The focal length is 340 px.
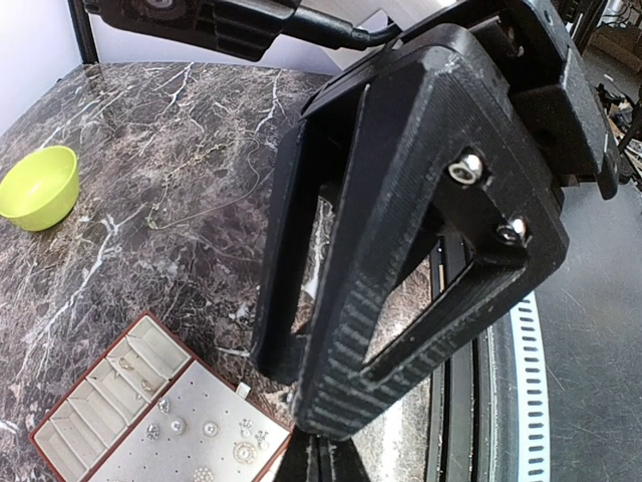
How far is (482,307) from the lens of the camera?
0.239 feet

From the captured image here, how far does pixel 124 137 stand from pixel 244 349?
346 mm

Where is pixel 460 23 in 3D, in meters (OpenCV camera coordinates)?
(0.036, -0.053, 0.067)

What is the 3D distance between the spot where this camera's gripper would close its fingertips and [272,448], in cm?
14.3

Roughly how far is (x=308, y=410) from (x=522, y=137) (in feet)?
0.240

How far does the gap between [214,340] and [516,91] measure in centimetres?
26.9

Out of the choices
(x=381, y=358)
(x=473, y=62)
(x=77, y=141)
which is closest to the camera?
(x=473, y=62)

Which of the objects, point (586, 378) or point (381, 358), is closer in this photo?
point (381, 358)

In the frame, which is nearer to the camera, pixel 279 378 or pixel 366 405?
pixel 366 405

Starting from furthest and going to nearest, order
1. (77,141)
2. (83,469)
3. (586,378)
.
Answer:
(77,141), (586,378), (83,469)

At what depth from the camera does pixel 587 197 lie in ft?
1.426

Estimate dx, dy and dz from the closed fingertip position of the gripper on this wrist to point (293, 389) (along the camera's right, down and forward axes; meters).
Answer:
(-0.018, 0.061, 0.161)

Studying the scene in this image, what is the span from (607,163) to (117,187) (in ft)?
1.410

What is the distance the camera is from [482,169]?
0.062m

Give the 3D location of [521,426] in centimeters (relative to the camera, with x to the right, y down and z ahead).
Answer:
(18.4, 16.2, 23.5)

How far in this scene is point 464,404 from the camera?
251 millimetres

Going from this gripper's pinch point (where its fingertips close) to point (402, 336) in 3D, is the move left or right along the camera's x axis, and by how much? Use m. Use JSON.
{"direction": "right", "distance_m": 0.019}

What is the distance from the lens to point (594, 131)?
2.43 inches

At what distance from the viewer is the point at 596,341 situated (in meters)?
0.285

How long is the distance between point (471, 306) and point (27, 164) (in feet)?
1.538

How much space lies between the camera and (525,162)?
62 millimetres

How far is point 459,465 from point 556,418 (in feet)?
0.369

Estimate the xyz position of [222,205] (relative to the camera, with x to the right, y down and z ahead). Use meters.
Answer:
(-0.096, -0.039, 0.356)

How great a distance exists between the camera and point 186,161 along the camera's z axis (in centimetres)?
39.3

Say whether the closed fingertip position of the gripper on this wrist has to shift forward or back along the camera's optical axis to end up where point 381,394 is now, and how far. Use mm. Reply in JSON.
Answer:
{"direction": "back", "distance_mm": 22}

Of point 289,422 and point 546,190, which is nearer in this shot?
point 546,190

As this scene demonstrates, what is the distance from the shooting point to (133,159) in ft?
1.283
